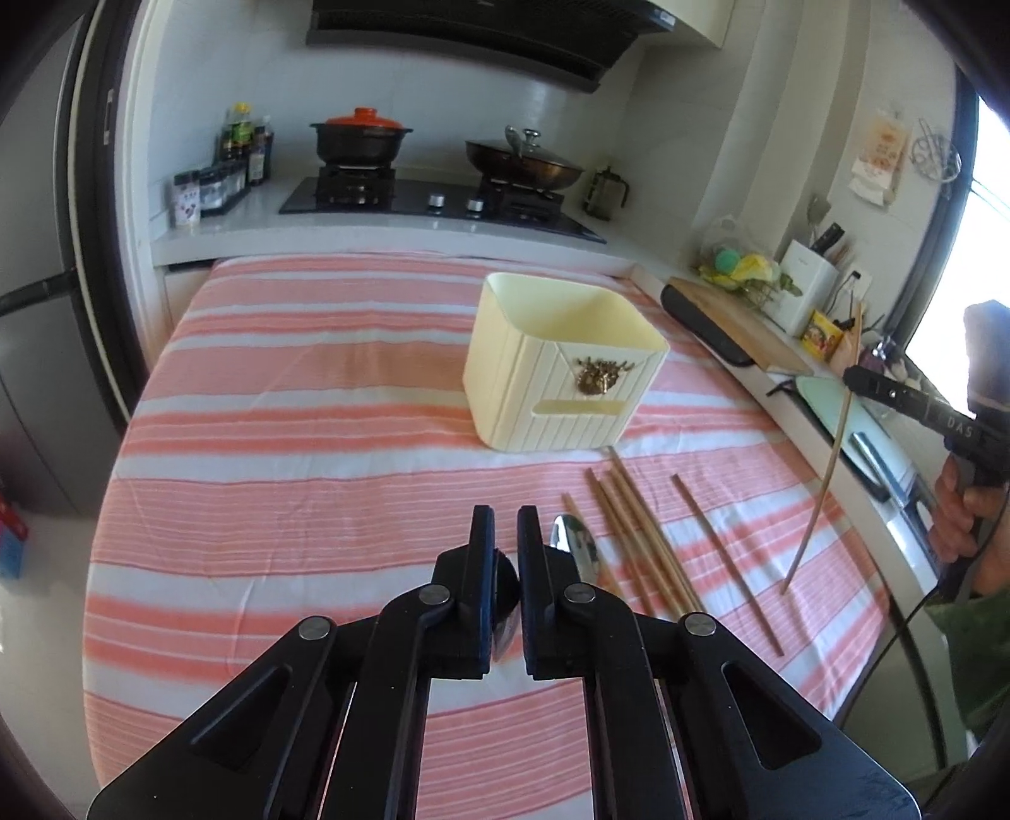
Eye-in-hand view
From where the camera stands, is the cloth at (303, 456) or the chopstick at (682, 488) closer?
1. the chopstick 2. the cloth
2
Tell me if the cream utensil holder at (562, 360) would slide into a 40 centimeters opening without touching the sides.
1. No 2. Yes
2
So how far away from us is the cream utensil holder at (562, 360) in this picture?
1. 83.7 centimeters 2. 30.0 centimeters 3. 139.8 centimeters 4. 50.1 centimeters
2
